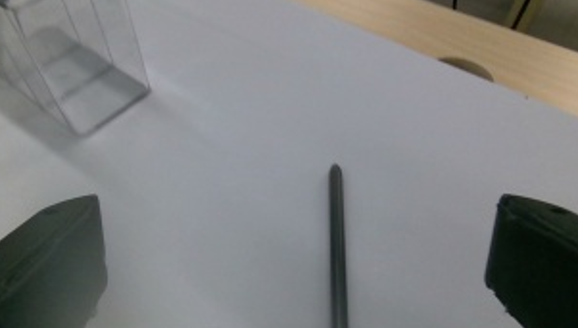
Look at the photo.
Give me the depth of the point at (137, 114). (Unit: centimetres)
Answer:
25.9 cm
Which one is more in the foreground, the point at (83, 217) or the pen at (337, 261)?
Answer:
The point at (83, 217)
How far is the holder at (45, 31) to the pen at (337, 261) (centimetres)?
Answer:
17.8 cm
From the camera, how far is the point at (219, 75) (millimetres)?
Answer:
284 mm
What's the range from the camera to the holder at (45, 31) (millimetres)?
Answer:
196 mm
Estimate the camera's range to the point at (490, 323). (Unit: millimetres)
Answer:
182 mm
